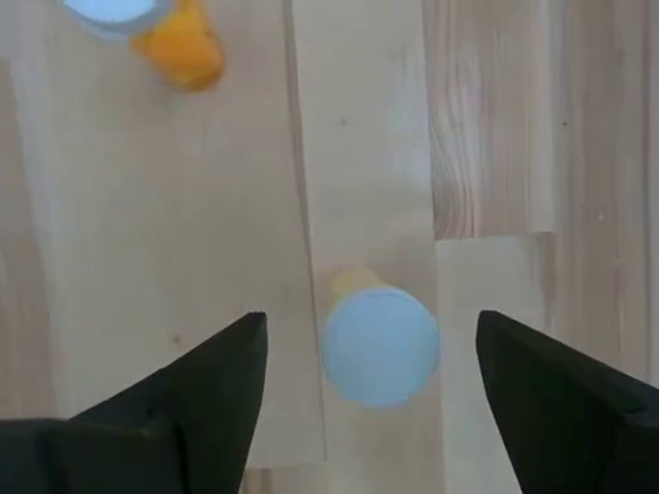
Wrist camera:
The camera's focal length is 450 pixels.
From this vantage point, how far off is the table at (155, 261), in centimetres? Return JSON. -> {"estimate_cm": 15.7}
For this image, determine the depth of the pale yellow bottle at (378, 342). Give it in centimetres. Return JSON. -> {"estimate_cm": 9.5}
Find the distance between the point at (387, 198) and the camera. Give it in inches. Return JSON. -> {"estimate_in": 6.2}
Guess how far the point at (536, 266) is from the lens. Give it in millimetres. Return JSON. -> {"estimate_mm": 161}
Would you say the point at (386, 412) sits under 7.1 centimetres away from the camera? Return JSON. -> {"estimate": false}
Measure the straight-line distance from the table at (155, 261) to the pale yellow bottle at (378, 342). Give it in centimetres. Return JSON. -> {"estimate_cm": 9.6}
